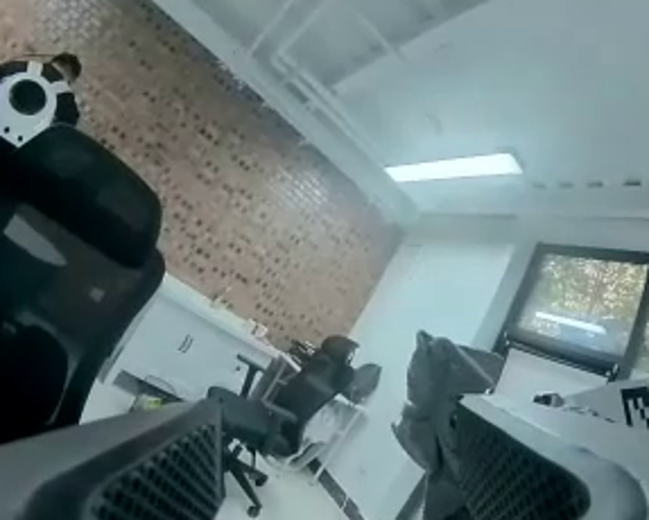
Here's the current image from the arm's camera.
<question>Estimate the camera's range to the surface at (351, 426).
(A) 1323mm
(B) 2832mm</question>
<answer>B</answer>
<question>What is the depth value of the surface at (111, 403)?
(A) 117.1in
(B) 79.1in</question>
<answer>B</answer>
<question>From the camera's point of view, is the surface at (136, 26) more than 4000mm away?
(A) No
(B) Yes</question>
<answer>A</answer>
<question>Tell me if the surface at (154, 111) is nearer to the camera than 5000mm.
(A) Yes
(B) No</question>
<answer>A</answer>
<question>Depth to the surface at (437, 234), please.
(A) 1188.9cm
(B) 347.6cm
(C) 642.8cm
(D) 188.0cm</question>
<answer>B</answer>
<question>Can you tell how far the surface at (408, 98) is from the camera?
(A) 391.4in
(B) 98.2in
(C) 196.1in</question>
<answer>B</answer>
